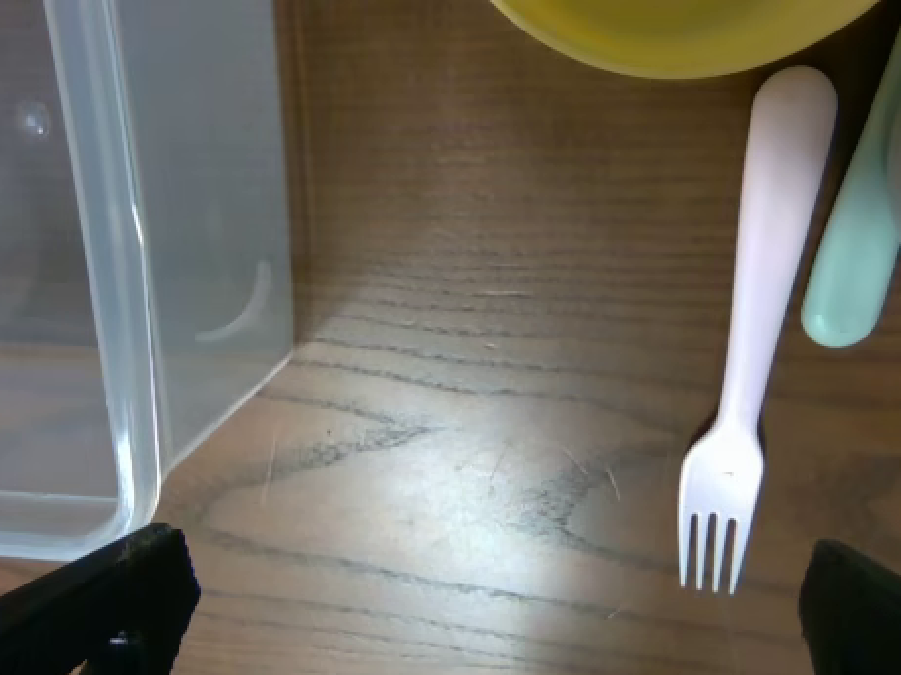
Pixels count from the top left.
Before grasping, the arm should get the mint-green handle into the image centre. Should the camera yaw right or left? Right.
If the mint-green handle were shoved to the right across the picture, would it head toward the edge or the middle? The edge.
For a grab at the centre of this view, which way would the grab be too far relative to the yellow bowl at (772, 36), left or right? Left.
